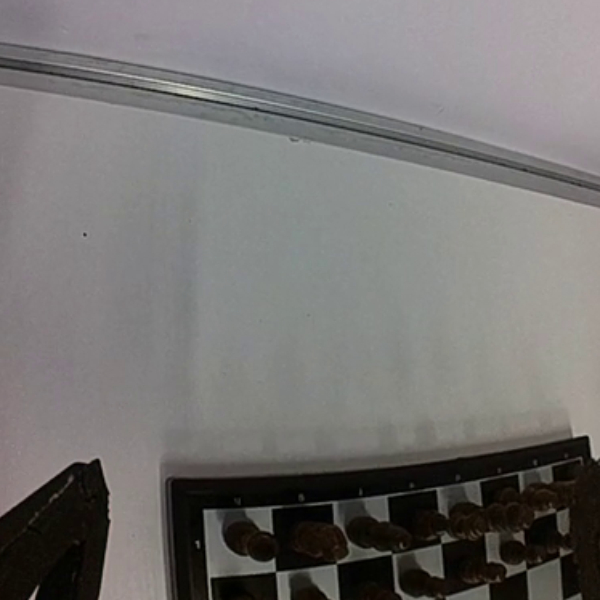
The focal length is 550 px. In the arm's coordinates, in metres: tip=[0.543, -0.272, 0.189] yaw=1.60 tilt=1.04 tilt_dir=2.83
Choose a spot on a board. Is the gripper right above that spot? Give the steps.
Board: pixel (212, 575)
Spot straight below the gripper: (165, 490)
Gap right in the image: about 0.022 m
Gap up in the image: about -0.038 m
Image right, in the arm's axes = (cos(yaw), sin(yaw)) = (cos(1.60), sin(1.60)) = (-0.029, 1.000)
Image up, in the arm's axes = (-sin(yaw), cos(yaw)) = (-1.000, -0.029)
Move = gap right * image right + gap up * image up = 0.022 * (-0.029, 1.000) + (-0.038) * (-1.000, -0.029) = (0.037, 0.023) m
Target = tip + move = (0.543, -0.272) + (0.037, 0.023) = (0.580, -0.249) m
Distance to move = sqrt(0.037^2 + 0.023^2) = 0.044 m
Lined up (within 0.02 m)? 0.044 >= 0.02, so no
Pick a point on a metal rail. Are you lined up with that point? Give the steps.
Metal rail: pixel (32, 69)
Spot straight below the gripper: (165, 490)
Gap right in the image: about -0.116 m
Gap up in the image: about 0.224 m
Image right, in the arm's axes = (cos(yaw), sin(yaw)) = (cos(1.60), sin(1.60)) = (-0.029, 1.000)
Image up, in the arm's axes = (-sin(yaw), cos(yaw)) = (-1.000, -0.029)
Move = gap right * image right + gap up * image up = -0.116 * (-0.029, 1.000) + 0.224 * (-1.000, -0.029) = (-0.221, -0.122) m
Target = tip + move = (0.543, -0.272) + (-0.221, -0.122) = (0.322, -0.394) m
Distance to move = sqrt((-0.221)^2 + (-0.122)^2) = 0.252 m
Lined up (within 0.02 m)? 0.252 >= 0.02, so no
